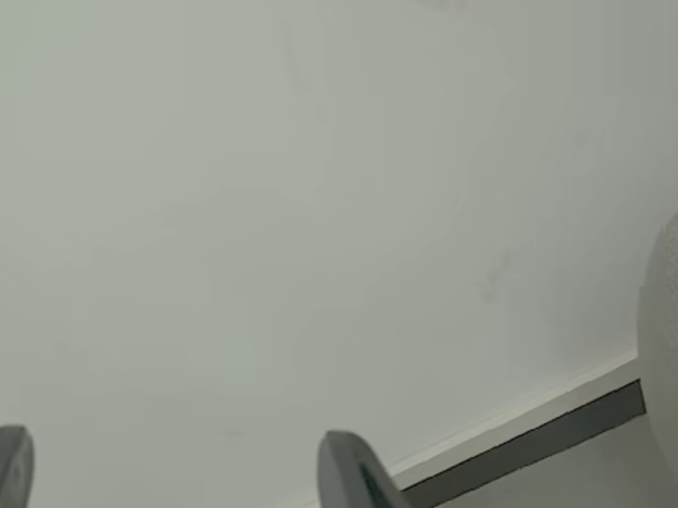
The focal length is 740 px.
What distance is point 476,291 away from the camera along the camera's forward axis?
701 millimetres

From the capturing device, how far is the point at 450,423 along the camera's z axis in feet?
2.475

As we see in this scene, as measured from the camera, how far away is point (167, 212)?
63.5 centimetres

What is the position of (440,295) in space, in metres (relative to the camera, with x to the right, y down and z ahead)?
(0.087, 0.039, 0.697)

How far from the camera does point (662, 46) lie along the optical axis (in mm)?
638

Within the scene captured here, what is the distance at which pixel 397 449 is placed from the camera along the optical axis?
76.0cm

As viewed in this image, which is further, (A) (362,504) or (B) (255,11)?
(B) (255,11)

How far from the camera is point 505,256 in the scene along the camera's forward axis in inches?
27.16

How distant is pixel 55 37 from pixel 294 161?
0.212 metres

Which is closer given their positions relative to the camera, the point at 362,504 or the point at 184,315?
the point at 362,504

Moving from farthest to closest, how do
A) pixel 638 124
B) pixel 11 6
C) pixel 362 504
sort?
1. pixel 638 124
2. pixel 11 6
3. pixel 362 504

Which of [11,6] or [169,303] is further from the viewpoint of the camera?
[169,303]

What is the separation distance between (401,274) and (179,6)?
28.9cm

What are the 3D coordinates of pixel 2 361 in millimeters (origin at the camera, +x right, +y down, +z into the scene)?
(-331, 99, 667)

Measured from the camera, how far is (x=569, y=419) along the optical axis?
760 millimetres

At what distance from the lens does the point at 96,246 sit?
25.10 inches

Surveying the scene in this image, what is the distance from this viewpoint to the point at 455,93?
0.631 meters

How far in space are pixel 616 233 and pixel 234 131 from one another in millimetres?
337

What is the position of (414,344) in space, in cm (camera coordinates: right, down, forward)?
(6.8, 8.6, 71.4)

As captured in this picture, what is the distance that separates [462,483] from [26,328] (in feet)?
1.572

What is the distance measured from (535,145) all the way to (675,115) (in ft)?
0.349

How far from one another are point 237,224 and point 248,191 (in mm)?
30

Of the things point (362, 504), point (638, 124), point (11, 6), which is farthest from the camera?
point (638, 124)
